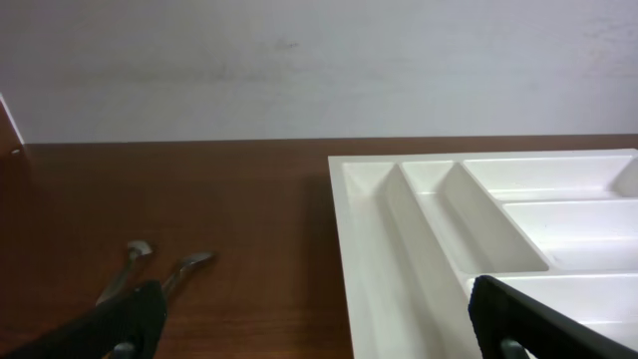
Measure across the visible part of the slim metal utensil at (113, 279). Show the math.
Real span ≈ 7.5 cm
Edge pixels: (96, 301), (145, 241)
Apparent span = √((145 - 96)² + (301 - 241)²) = 77 px
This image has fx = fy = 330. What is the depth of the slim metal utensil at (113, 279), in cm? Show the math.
Depth = focal length × real span / apparent span = 330 × 7.5 / 77 = 32.1 cm
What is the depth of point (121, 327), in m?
0.075
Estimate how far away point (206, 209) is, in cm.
42.3
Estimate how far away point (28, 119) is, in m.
0.586
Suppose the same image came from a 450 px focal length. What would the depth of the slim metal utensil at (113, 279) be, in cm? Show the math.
Depth = focal length × real span / apparent span = 450 × 7.5 / 77 = 43.8 cm
